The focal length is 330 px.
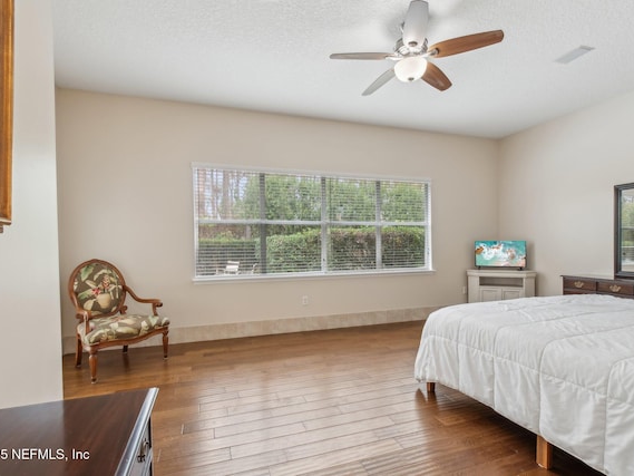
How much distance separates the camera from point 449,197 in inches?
203

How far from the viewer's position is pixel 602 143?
3945 mm

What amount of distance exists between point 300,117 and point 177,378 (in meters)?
3.33

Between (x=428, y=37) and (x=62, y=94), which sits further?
(x=62, y=94)

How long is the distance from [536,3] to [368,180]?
2.72m

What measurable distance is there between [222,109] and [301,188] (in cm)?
136

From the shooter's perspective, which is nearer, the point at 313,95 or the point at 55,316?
the point at 55,316

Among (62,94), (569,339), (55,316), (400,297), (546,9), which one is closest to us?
(55,316)

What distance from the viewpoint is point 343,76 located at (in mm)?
3314

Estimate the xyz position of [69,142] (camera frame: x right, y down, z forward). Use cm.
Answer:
(-263, -102, 361)

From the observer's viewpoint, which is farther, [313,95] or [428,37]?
[313,95]

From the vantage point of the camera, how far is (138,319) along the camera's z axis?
10.5 ft

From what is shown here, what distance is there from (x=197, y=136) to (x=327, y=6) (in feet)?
7.54

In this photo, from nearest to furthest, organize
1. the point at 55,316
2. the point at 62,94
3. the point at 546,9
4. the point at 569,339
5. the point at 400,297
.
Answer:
the point at 55,316, the point at 569,339, the point at 546,9, the point at 62,94, the point at 400,297

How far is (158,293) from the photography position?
153 inches

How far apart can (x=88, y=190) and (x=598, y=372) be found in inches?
176

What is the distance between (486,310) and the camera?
2.43 metres

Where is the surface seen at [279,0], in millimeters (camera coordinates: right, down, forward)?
(-255, -1606, 2273)

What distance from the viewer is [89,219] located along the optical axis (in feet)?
12.0

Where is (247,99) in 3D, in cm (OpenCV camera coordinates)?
(-79, -159, 387)

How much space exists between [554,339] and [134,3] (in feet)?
11.1

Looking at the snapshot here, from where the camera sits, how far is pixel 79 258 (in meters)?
3.63

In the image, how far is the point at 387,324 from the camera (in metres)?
4.68
